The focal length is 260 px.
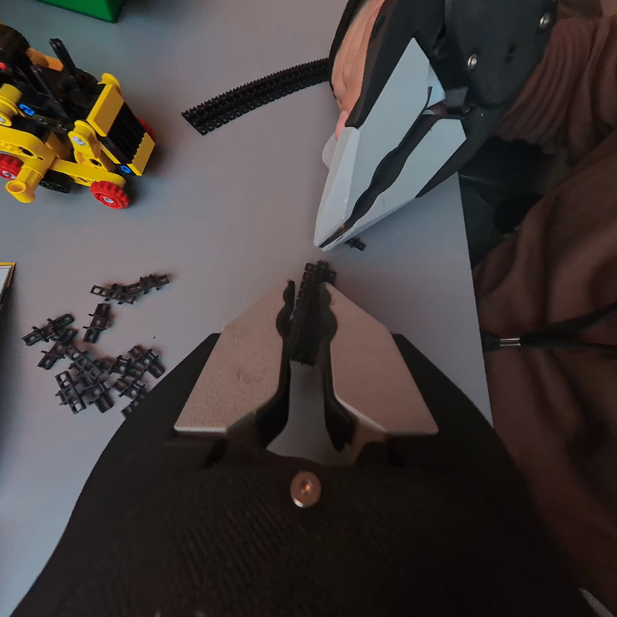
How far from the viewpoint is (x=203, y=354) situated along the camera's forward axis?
86 millimetres

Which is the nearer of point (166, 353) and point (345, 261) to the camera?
point (166, 353)

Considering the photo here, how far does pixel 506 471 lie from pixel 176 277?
0.537 ft

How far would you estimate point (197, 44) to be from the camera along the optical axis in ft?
0.663

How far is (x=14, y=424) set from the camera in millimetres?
119

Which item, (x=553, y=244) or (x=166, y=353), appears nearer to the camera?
(x=166, y=353)

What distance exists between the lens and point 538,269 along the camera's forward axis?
0.234 meters

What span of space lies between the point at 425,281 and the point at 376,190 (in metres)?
0.078

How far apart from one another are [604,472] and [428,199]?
0.704 feet

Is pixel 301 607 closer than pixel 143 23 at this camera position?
Yes

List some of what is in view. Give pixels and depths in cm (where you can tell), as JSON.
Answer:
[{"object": "long assembled track strip", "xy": [257, 95], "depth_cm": 20.0}, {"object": "yellow bulldozer model", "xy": [67, 133]}, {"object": "short black track segment", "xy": [310, 310], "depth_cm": 16.5}, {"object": "single black link", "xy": [355, 243]}, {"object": "grey table", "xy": [233, 217], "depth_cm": 17.1}]

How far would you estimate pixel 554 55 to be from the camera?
25.1 centimetres

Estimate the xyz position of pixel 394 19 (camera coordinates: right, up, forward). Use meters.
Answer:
(0.036, 0.120, 0.108)

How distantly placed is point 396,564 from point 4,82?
0.218 m

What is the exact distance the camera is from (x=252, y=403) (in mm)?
70

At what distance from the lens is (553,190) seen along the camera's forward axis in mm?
261

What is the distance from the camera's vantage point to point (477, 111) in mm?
143

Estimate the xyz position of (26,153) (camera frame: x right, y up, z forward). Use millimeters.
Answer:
(-133, 73, 122)
